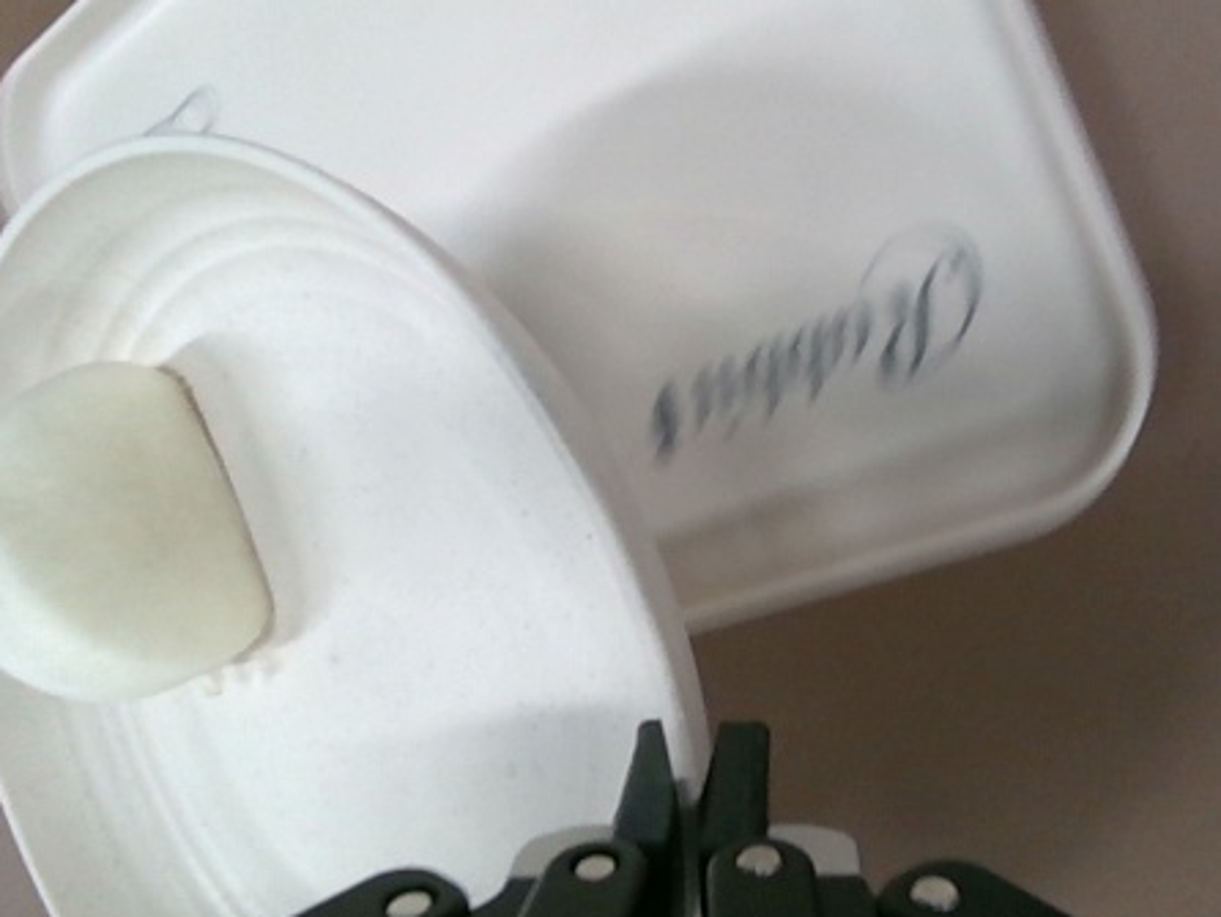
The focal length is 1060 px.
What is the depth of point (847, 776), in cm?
25.1
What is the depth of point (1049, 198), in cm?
20.7
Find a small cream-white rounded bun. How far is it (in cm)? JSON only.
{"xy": [94, 526], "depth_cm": 19.5}
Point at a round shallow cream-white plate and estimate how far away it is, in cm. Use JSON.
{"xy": [398, 636], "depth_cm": 18.9}
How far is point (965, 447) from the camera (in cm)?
22.2
